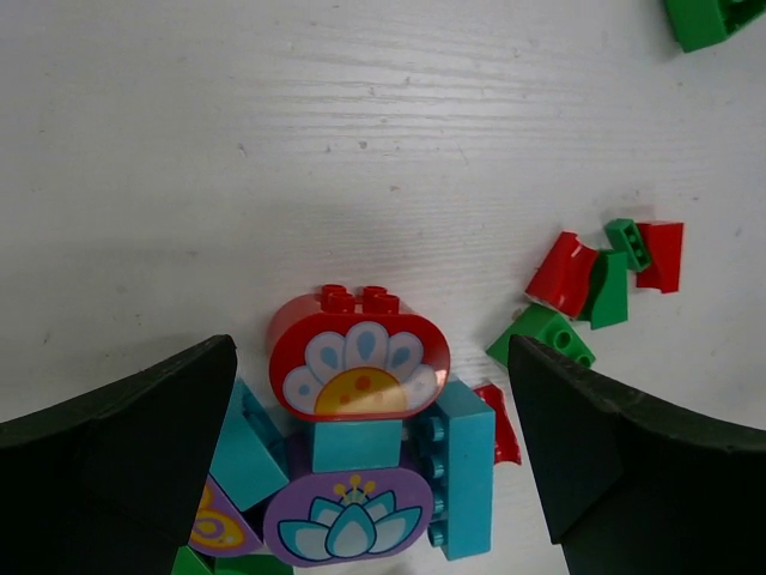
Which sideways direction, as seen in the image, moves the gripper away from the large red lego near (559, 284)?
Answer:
Left.
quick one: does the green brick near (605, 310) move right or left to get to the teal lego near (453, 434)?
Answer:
Left.
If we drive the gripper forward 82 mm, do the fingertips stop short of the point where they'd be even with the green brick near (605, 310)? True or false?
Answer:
False.
